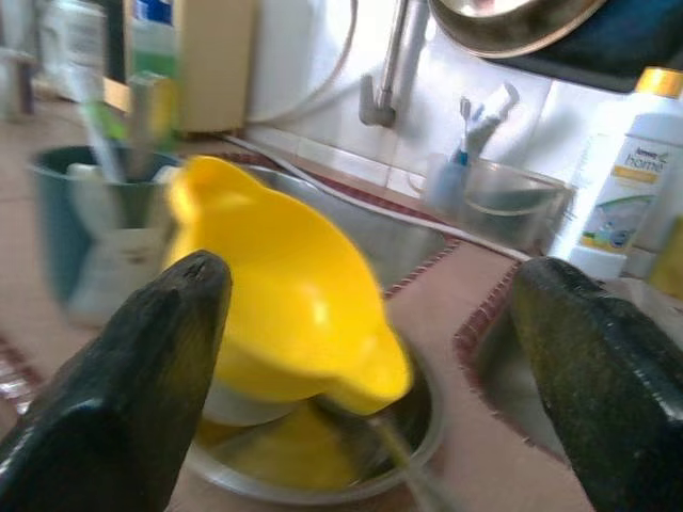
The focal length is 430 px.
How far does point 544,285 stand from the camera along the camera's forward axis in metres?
0.086

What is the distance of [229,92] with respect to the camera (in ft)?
2.444

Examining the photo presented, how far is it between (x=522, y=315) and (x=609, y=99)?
0.545 m

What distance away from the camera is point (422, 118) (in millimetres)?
646

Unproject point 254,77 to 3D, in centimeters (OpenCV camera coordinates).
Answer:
(-16.1, -31.7, 79.3)

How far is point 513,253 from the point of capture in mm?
502

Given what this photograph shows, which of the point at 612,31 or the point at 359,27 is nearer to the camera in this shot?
the point at 612,31

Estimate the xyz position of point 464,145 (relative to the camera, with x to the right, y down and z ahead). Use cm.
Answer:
(15.7, -13.3, 55.1)

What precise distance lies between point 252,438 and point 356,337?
0.225 feet

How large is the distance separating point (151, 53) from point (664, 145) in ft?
2.015

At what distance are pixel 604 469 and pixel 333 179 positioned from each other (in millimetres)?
635

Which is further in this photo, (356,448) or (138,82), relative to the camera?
(138,82)

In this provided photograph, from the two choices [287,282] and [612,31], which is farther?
[612,31]

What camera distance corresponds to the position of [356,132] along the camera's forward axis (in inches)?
27.93

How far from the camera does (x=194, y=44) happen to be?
2.136ft

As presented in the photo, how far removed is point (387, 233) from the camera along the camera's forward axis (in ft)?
1.993

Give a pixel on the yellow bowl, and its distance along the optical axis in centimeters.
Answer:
[288,289], 23.7 centimeters

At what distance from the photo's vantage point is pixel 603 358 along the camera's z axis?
68 millimetres
